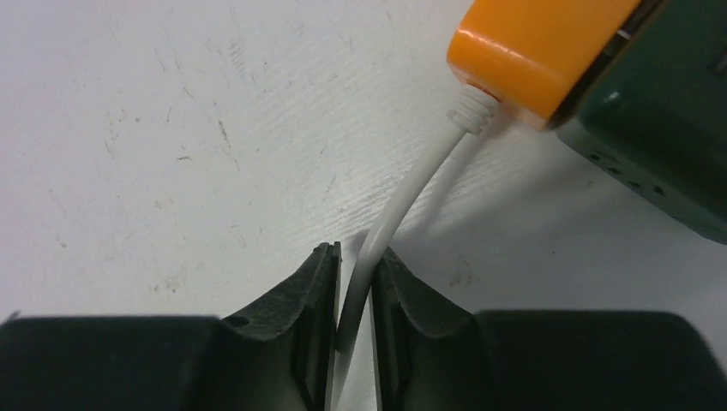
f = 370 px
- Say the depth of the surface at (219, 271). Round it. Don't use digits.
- nineteen centimetres
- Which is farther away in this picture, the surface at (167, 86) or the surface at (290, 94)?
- the surface at (167, 86)
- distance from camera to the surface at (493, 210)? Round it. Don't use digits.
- fourteen centimetres
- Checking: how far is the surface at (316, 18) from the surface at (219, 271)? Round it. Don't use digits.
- thirteen centimetres
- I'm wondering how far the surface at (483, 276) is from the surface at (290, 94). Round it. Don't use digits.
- eleven centimetres
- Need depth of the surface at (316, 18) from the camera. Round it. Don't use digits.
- sixteen centimetres
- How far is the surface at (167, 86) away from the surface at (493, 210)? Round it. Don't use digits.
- seventeen centimetres
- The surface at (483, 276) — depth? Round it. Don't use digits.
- fourteen centimetres
